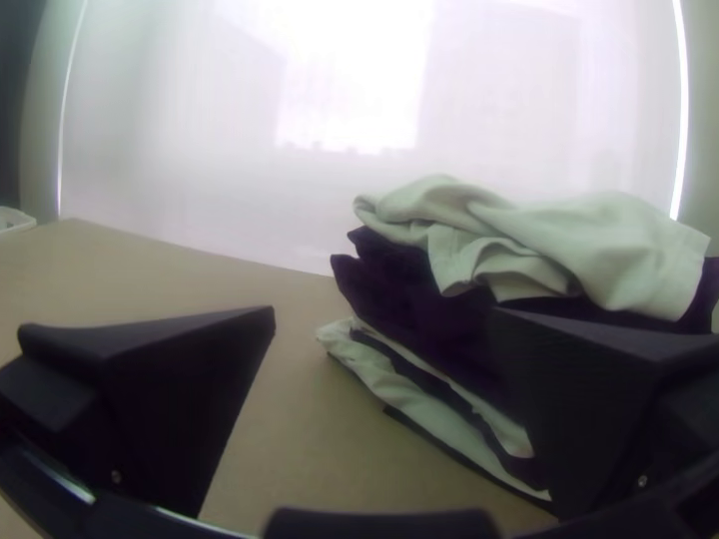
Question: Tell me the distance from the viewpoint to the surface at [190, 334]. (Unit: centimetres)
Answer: 6.6 centimetres

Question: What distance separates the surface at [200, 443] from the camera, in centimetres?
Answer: 6.9 centimetres

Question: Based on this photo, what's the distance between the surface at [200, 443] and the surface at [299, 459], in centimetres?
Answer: 18.3 centimetres

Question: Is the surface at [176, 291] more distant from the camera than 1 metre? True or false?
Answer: False

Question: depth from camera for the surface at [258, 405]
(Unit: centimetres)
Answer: 27.1 centimetres

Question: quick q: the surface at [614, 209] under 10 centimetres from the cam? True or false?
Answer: False

